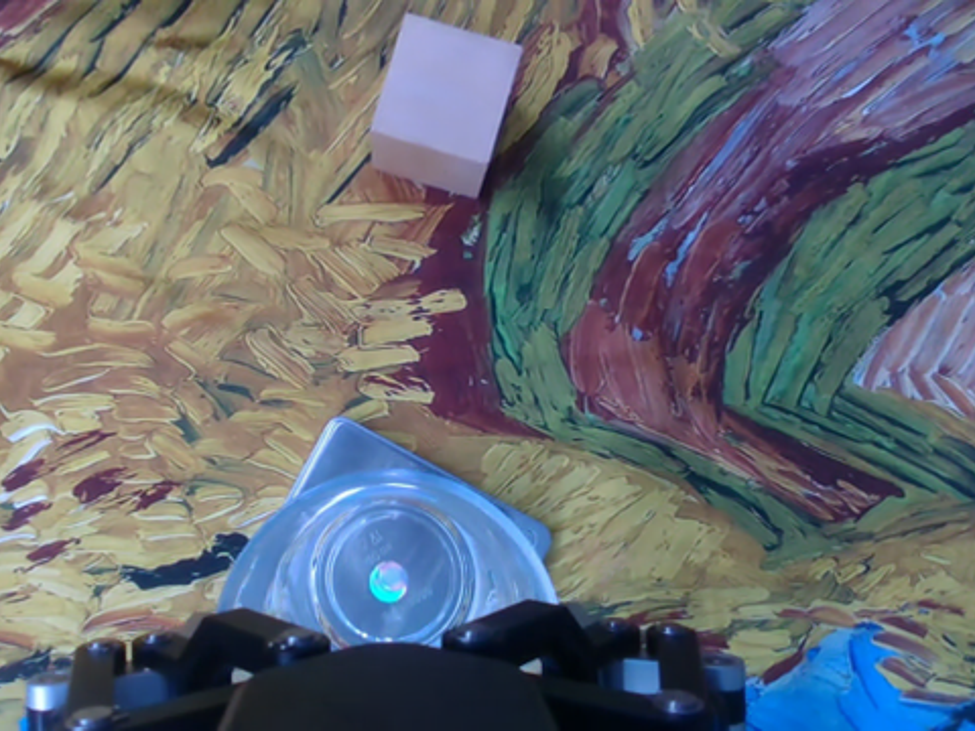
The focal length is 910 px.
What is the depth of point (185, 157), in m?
0.490
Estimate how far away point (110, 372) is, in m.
0.481
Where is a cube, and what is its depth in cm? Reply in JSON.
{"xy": [451, 68], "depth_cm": 43.1}
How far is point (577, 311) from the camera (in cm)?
48.0
